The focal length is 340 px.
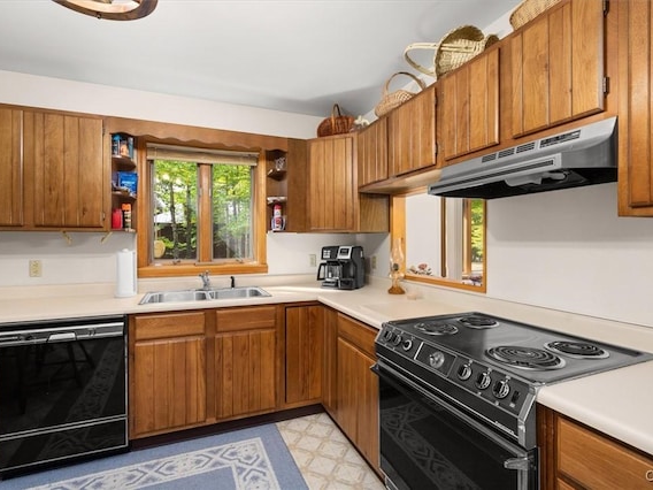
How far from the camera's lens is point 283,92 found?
2808 mm

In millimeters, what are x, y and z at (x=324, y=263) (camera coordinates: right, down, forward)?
(-16, 168, 3045)

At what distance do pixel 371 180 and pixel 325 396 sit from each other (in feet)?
5.31

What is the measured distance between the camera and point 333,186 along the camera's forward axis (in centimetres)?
279

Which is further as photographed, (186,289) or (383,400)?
(186,289)

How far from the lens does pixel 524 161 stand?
4.21ft

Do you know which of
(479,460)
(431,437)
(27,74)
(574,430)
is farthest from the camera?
(27,74)

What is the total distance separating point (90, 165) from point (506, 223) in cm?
267

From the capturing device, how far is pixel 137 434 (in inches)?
84.7

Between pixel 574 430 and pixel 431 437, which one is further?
pixel 431 437

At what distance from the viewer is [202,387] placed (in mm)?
2295

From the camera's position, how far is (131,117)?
2.70m

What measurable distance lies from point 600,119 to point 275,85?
2188 millimetres

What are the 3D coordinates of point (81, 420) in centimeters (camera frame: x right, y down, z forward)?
(-145, 104, 202)

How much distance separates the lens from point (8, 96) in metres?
2.41

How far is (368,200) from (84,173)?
2.04 metres

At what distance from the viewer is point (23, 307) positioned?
82.2 inches

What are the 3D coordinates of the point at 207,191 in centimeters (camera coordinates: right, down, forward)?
(-107, -48, 307)

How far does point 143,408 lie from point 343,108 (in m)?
2.83

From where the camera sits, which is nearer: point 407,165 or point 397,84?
point 407,165

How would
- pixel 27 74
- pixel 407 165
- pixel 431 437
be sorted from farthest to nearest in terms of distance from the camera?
pixel 27 74 > pixel 407 165 > pixel 431 437

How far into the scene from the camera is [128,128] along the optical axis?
8.12ft

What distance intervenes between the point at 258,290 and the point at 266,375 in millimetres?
694
